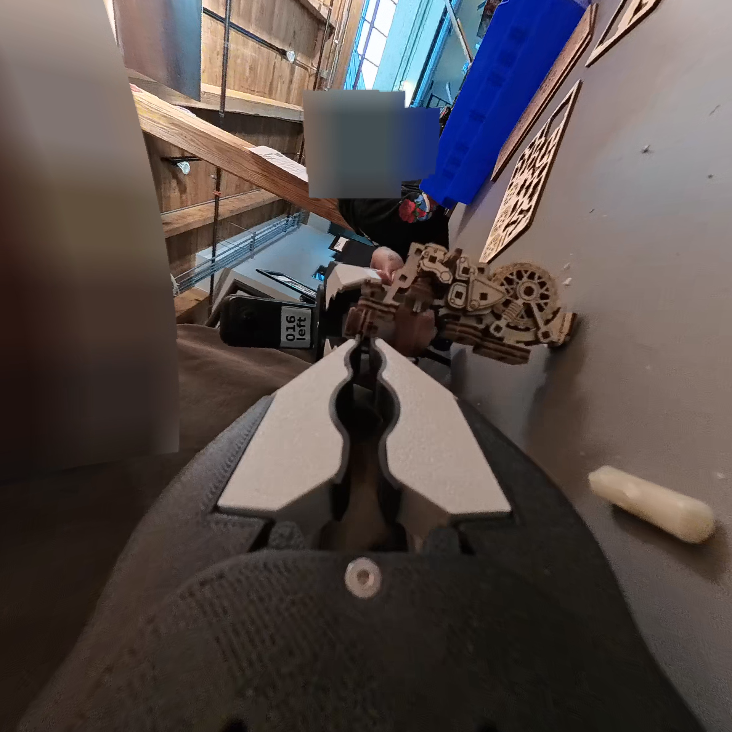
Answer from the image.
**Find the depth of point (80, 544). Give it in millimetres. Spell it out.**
One hundred sixty-seven millimetres.

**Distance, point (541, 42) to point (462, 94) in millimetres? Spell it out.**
One hundred two millimetres.

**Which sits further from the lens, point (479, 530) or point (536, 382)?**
Point (536, 382).

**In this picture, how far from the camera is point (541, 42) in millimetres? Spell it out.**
Three hundred eighty-six millimetres.

